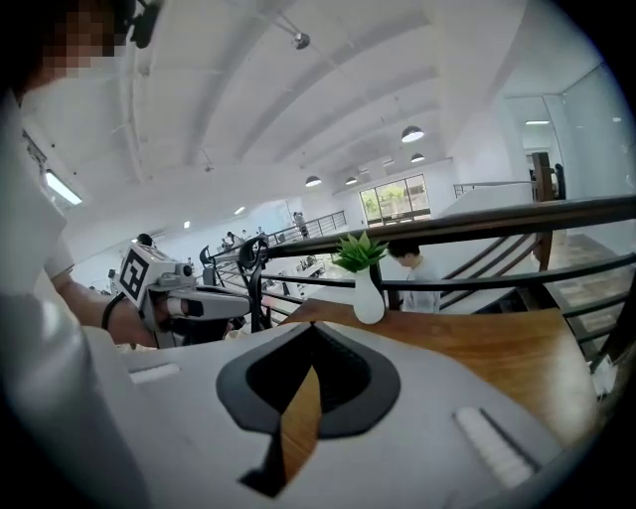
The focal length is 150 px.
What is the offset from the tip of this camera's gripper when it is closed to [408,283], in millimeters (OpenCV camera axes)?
(373, 84, 412)

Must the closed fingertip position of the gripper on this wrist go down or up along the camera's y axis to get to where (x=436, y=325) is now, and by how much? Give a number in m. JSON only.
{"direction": "down", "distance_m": 0.180}

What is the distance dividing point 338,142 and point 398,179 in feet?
10.114

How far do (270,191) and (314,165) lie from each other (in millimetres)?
2052

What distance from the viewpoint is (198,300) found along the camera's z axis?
155 mm

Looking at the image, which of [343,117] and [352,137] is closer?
[343,117]

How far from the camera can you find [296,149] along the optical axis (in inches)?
173.79

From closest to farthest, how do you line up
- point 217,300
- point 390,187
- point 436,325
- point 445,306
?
point 217,300 → point 436,325 → point 445,306 → point 390,187

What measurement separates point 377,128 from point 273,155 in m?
3.445

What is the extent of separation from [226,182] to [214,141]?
1.354 meters

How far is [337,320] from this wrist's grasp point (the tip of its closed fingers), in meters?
0.502

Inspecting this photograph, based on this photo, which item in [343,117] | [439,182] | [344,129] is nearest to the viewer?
[343,117]

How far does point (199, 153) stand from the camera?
2.856 metres

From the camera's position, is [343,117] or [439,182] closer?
[343,117]

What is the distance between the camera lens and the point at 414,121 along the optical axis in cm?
335.8

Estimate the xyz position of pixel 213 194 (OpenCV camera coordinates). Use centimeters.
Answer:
(-305.9, -164.0, 393.8)

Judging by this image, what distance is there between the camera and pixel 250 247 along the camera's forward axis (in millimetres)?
771

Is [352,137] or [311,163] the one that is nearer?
[352,137]

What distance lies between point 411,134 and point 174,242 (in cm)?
683.3

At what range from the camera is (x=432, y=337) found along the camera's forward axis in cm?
32.3

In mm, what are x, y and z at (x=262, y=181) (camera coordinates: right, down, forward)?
(-1772, -2318, 4826)

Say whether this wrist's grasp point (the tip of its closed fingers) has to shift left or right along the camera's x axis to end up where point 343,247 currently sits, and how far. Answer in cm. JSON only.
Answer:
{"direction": "right", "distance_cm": 9.5}

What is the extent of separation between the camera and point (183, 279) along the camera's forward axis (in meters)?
0.188

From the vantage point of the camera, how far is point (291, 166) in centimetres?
528.7

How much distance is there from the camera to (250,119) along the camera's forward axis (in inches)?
106.84

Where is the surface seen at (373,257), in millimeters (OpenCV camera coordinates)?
(169, 27, 413)

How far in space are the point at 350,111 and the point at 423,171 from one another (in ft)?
12.990
